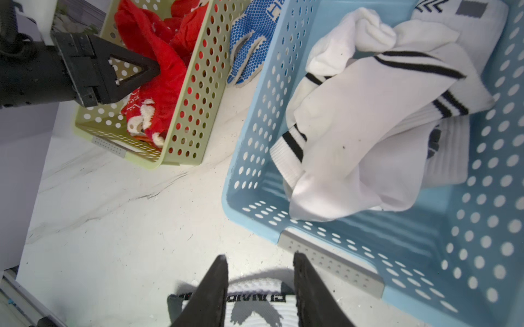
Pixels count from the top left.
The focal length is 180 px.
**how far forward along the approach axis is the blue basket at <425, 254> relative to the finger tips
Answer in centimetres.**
about 6.4 cm

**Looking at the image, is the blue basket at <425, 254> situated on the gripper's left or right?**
right

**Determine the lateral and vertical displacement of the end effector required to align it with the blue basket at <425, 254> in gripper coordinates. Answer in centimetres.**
16.8 cm right, 7.5 cm down

